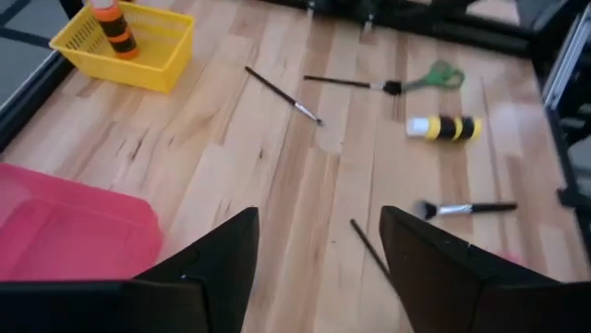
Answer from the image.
> If a hook dragged the orange bottle at pixel x=107, y=13 horizontally until it reached the nearer side edge of the picture, would it move left or right?
Left.
> If the orange bottle at pixel x=107, y=13 were knocked straight sideways toward the farther of the photo's left and right edges, which edge would it head for, left or right?
Right.
